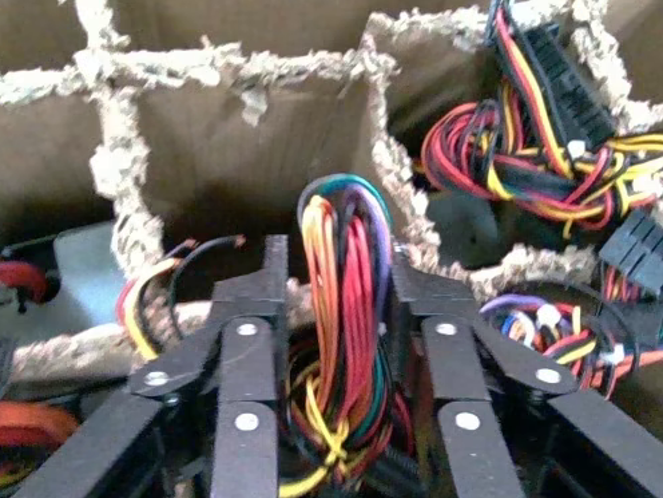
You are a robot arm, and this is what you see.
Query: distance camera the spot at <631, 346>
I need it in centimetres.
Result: 18.0 cm
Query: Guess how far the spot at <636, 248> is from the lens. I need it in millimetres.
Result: 181 mm
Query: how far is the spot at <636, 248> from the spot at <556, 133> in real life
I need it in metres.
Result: 0.046 m
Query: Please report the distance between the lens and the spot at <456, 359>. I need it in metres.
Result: 0.101 m
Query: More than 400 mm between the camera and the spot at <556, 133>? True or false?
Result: false
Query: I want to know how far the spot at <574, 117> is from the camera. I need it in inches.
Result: 7.9 in
